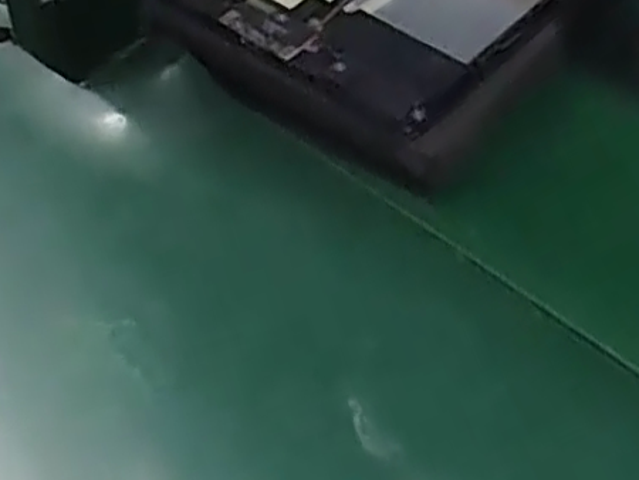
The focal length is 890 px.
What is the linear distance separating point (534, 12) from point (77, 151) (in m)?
0.190

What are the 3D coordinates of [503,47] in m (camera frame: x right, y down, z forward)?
(0.070, -0.074, 0.347)

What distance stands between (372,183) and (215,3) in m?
0.103

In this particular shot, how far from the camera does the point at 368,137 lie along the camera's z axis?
1.068 feet

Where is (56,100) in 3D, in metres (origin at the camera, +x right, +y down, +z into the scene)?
(-0.105, -0.056, 0.345)

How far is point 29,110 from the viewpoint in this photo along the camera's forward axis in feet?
1.122

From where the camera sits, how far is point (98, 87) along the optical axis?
1.139ft

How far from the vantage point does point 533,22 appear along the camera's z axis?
14.07 inches

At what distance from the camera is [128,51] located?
0.356 meters

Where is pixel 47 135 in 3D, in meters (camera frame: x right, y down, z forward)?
(-0.106, -0.041, 0.337)

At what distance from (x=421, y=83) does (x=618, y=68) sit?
3.21 inches

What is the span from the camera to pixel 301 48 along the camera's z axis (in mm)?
338

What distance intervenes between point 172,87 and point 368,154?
82 millimetres

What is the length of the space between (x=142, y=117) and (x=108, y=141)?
0.052 feet

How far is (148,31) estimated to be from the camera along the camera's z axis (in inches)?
14.04

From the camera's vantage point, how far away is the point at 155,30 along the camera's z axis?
1.165ft

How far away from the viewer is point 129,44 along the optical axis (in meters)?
0.357

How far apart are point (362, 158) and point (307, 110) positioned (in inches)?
1.09
